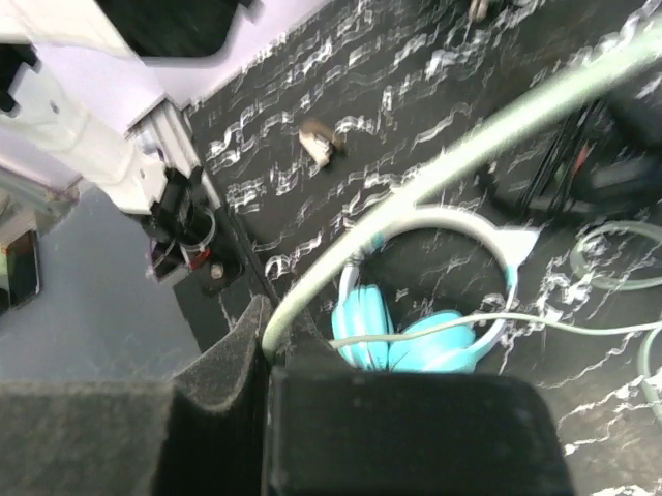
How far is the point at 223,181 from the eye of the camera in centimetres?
69.2

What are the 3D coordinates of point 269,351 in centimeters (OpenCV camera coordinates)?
(-1.4, 2.3, 9.9)

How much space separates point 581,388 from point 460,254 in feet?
0.57

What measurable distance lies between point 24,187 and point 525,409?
934 millimetres

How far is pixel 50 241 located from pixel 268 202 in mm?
462

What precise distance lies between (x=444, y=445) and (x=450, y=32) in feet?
2.32

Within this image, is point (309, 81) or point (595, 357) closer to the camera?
point (595, 357)

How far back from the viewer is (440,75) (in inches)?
24.45

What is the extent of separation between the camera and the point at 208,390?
2.90 inches

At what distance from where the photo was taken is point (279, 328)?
11.2 cm

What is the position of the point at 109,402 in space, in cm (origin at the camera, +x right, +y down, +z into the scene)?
(-1.7, 1.2, 3.2)

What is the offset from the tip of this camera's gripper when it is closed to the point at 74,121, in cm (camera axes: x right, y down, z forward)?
(-22.8, -14.1, 26.5)

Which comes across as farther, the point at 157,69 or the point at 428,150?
the point at 157,69

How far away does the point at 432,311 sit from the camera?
502 millimetres

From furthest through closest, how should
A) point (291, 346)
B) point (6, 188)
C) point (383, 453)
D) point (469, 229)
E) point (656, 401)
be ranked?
point (6, 188), point (469, 229), point (656, 401), point (291, 346), point (383, 453)

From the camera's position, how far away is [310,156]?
0.65 m

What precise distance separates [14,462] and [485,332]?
1.587ft

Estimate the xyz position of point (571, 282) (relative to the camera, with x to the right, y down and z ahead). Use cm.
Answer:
(24.1, 3.5, 46.5)

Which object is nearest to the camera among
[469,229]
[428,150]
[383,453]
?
[383,453]

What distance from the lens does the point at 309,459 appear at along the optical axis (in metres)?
0.03

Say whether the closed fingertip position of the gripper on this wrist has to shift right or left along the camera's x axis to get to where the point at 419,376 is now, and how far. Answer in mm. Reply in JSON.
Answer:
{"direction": "right", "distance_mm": 24}

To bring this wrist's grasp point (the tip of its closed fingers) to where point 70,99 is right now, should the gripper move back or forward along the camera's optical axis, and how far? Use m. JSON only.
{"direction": "forward", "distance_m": 0.263}

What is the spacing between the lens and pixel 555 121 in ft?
1.76

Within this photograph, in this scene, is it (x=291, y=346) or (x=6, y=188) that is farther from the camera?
(x=6, y=188)

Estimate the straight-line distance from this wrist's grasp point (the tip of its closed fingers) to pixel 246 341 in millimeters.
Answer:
47

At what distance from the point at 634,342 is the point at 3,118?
595 millimetres

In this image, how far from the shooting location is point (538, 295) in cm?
47.1
